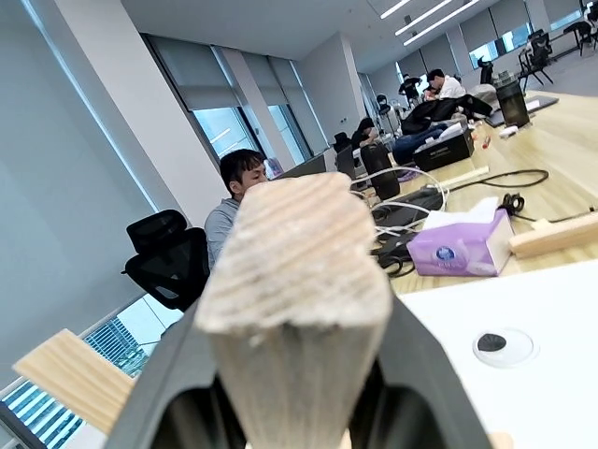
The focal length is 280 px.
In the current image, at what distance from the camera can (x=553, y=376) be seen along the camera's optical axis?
24.9 centimetres

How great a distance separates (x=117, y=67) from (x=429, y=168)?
1.84 m

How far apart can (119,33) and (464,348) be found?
2379 millimetres

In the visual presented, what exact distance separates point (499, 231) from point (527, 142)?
0.65m

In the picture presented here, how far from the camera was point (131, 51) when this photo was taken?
1781 millimetres

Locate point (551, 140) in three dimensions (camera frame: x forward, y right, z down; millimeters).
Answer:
(766, 688, -270)

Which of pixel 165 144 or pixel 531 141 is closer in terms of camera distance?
pixel 531 141

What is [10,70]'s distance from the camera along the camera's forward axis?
1.43 m

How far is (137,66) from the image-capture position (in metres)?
1.79

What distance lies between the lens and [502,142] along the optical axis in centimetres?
97.9

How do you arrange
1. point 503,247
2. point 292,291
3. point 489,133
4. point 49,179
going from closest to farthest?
point 292,291
point 503,247
point 489,133
point 49,179

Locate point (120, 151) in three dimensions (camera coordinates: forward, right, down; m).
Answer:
(1.773, -1.120, -0.554)

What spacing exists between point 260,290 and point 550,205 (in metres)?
0.64

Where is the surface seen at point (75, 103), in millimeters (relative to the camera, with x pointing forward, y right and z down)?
(1677, -1334, -811)

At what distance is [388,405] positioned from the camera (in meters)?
0.05

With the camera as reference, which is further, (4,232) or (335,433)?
(4,232)

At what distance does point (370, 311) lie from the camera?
0.05m

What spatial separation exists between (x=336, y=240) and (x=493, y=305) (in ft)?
1.27

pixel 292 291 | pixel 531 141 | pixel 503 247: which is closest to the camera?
pixel 292 291

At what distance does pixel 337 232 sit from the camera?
58mm

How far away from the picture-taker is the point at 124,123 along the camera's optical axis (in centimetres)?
165.7

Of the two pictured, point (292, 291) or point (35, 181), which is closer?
point (292, 291)

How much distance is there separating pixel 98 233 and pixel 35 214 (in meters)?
0.29
